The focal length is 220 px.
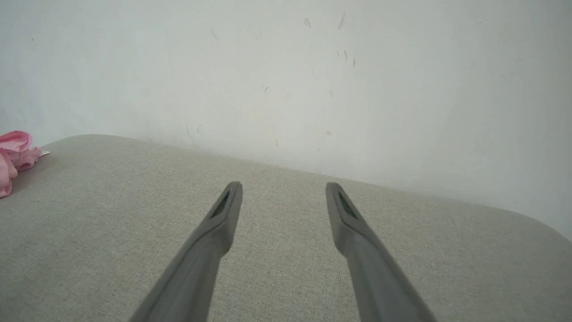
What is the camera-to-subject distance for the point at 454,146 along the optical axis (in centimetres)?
45.3

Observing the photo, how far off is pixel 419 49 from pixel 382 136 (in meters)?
0.176

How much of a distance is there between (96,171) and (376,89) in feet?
1.795

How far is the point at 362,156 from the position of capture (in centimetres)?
52.4

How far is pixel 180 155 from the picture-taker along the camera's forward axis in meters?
0.466

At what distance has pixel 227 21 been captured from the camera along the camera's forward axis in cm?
45.6

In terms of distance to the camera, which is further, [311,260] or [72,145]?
[72,145]

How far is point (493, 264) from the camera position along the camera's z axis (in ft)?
0.878

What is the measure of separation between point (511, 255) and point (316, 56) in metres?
0.444

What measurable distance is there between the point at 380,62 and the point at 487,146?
0.278m

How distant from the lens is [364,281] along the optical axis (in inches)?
2.48

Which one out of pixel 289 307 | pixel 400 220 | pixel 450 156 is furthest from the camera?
pixel 450 156

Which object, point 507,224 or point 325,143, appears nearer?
point 507,224

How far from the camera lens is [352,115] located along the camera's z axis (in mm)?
481

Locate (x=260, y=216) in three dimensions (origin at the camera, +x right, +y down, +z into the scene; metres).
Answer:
(-0.033, 0.079, 0.312)

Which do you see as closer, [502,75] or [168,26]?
[502,75]

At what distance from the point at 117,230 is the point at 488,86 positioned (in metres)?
0.626

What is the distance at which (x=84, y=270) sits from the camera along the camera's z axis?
0.227m

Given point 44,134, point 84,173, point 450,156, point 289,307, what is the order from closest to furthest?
point 289,307, point 84,173, point 450,156, point 44,134

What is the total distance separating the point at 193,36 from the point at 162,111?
0.241 m

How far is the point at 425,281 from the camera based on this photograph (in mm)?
241

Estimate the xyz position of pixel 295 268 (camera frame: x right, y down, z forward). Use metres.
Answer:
(0.013, 0.120, 0.245)

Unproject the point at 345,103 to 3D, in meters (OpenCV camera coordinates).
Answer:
(0.131, -0.121, 0.473)
